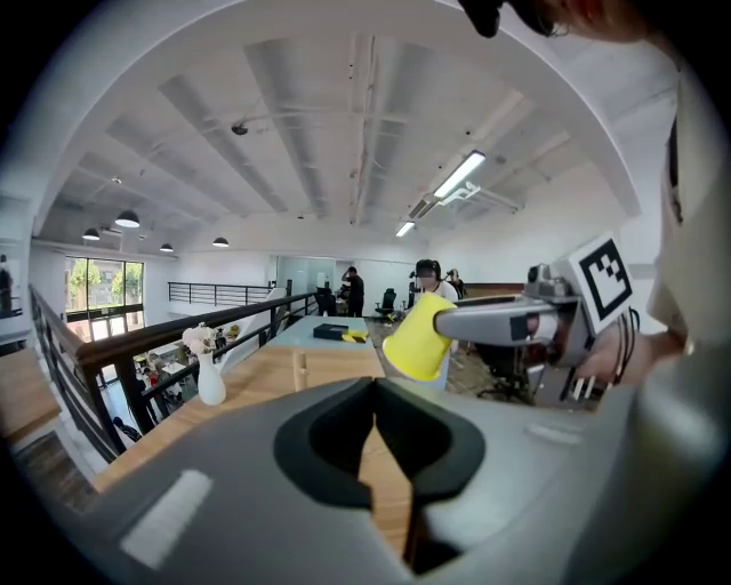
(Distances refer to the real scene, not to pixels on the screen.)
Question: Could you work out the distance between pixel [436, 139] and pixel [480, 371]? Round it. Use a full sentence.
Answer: The real-world distance between pixel [436, 139] and pixel [480, 371] is approximately 3.69 m.

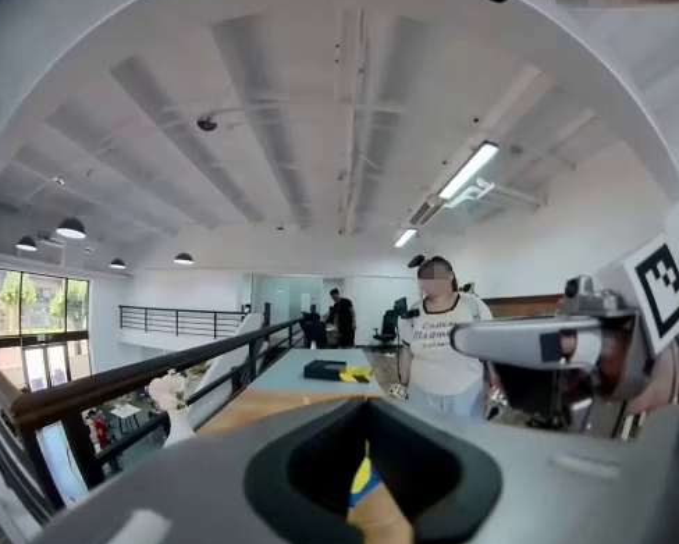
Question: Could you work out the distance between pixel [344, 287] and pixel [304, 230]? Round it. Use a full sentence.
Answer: The real-world distance between pixel [344, 287] and pixel [304, 230] is approximately 2.07 m.

